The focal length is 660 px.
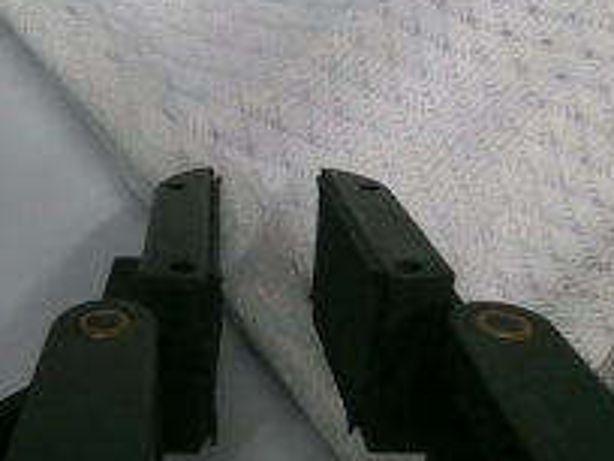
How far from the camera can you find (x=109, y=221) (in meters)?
0.109

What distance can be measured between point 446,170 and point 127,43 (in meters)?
0.062

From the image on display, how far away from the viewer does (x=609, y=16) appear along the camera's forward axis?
5.42 inches

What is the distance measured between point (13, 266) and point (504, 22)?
0.337 ft

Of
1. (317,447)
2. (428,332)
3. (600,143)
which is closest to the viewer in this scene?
(428,332)

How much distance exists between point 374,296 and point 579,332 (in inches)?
2.15

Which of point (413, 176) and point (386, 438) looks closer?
point (386, 438)

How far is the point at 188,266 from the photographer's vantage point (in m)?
0.075

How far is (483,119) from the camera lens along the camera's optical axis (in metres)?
0.122

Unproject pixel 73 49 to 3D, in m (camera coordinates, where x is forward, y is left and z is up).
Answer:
(0.114, 0.042, 0.033)

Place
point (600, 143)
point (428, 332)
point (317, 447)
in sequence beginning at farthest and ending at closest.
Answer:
point (600, 143) > point (317, 447) > point (428, 332)

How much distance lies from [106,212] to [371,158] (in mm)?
46

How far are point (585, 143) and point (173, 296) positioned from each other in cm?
8.8

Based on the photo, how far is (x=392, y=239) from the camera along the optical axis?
0.081m

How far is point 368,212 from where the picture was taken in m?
0.087

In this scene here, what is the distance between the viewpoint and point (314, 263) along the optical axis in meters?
0.099

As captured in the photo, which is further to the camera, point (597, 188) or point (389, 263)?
point (597, 188)

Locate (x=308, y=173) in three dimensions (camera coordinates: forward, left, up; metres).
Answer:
(0.110, 0.000, 0.010)

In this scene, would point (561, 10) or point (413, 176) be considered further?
point (561, 10)

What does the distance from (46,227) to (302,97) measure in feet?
0.164

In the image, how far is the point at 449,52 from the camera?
129 mm

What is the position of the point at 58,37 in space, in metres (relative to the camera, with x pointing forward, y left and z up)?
(0.114, 0.045, 0.035)

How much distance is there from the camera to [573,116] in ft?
0.431
